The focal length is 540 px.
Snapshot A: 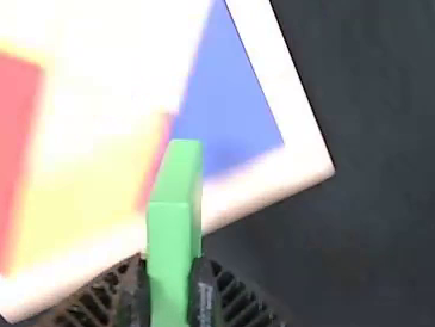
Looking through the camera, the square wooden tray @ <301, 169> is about 18.1 cm away.
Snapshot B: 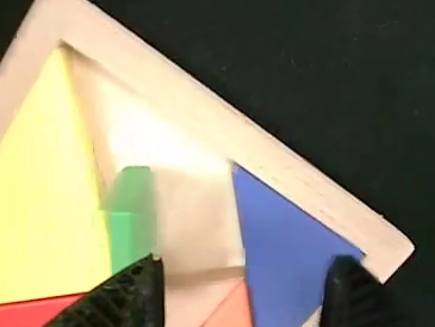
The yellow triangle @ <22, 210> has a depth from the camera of 16.2 cm.
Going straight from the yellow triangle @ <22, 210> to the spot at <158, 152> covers 4.6 cm.
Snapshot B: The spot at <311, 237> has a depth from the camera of 16.9 cm.
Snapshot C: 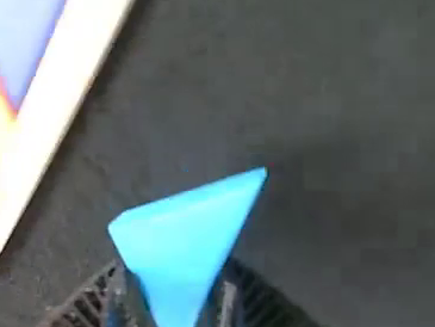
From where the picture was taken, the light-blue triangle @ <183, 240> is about 12.1 cm away.
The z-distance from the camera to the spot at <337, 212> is 16.4 cm.
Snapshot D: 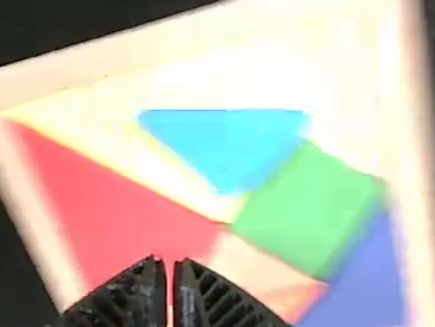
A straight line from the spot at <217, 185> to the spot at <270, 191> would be 1.7 cm long.
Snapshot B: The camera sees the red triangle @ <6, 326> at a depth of 17.2 cm.
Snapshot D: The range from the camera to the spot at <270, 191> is 16.9 cm.
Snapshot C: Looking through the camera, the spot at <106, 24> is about 13.8 cm away.
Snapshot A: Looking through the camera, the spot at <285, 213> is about 18.7 cm away.
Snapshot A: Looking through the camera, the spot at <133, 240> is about 18.2 cm away.
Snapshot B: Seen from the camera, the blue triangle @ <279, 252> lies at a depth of 16.9 cm.
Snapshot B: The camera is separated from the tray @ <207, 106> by 15.7 cm.
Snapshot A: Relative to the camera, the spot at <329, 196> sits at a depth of 18.6 cm.
